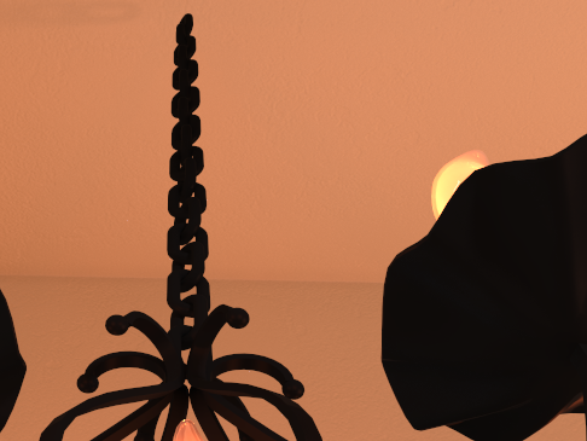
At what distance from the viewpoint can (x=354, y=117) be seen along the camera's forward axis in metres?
1.41

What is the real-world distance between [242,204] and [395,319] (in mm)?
1096

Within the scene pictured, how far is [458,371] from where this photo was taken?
383 millimetres

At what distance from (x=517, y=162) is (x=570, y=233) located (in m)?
0.03

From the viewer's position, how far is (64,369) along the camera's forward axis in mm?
1316

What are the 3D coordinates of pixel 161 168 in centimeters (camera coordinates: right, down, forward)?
(-18, -7, 142)

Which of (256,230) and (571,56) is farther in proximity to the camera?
(256,230)

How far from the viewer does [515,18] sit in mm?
1355

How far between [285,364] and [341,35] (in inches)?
16.3

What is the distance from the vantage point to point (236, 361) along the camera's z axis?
2.25ft

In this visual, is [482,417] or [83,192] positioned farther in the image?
[83,192]

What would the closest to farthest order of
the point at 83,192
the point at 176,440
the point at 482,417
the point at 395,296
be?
the point at 395,296 → the point at 482,417 → the point at 176,440 → the point at 83,192

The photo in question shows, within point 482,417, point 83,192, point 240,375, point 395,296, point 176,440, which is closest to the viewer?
point 395,296

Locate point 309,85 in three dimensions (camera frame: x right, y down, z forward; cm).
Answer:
(2, -17, 138)

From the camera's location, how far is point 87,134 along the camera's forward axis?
1.38 metres

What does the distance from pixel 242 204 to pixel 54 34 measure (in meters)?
0.34

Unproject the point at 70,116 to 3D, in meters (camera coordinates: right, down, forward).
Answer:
(-0.29, -0.13, 1.37)

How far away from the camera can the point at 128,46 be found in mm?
1324

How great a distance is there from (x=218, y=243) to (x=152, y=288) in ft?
0.37

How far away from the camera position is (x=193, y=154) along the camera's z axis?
943 millimetres

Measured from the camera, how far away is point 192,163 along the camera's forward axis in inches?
35.9

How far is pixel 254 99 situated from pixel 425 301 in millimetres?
1024
